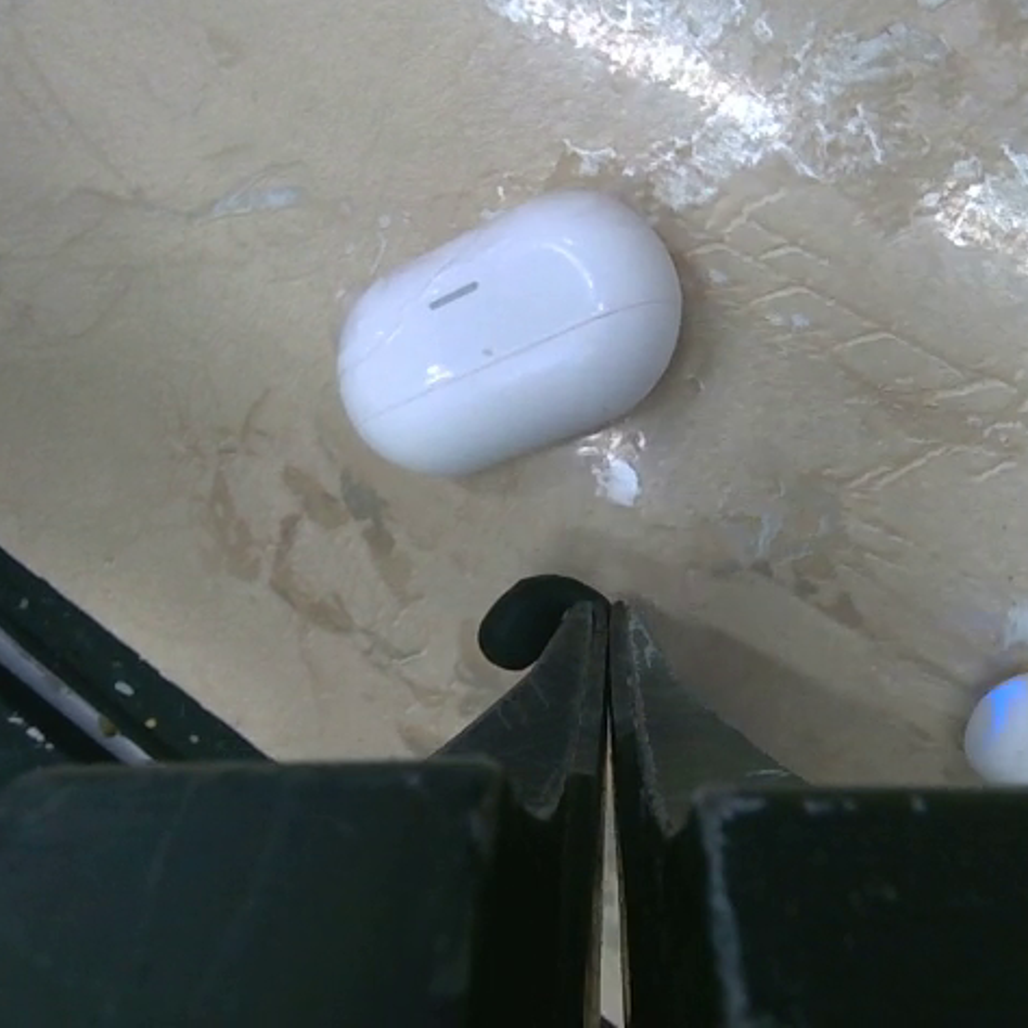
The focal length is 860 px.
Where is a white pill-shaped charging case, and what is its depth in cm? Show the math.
Position in the image: (521, 335)
Endpoints: (352, 419), (670, 260)
Size in the image = √((670 - 352)² + (419 - 260)²) = 356 px
Actual size ≈ 6.3 cm
Depth = focal length × actual size / size in the image = 860 × 6.3 / 356 = 15.2 cm
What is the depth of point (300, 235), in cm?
18.0
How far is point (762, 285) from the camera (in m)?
0.15
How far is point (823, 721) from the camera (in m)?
0.16
